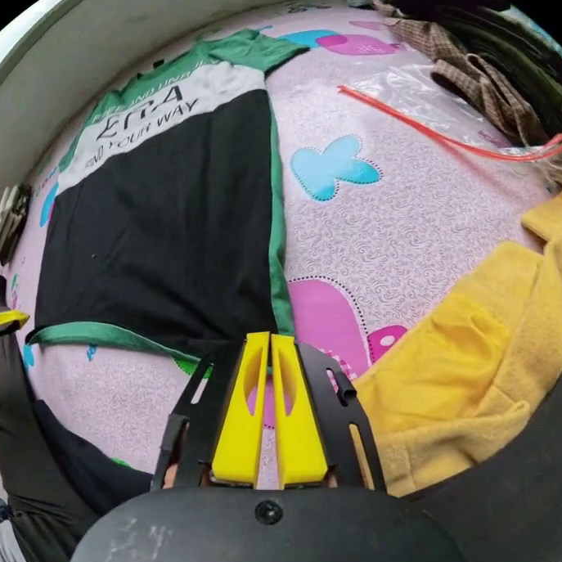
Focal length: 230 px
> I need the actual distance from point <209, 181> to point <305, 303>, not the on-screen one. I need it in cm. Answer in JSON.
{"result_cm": 21.5}
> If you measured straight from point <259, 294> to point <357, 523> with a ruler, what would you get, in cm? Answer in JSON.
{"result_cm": 22.4}
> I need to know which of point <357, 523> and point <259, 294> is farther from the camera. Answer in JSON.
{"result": "point <259, 294>"}
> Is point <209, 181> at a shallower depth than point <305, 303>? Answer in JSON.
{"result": false}
